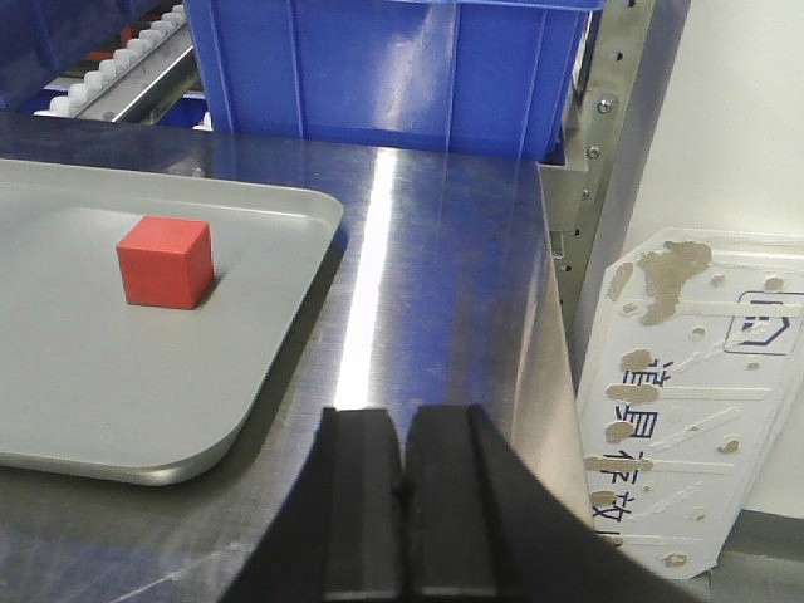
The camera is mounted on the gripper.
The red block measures 0.047 m across.
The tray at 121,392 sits 0.280 m from the camera.
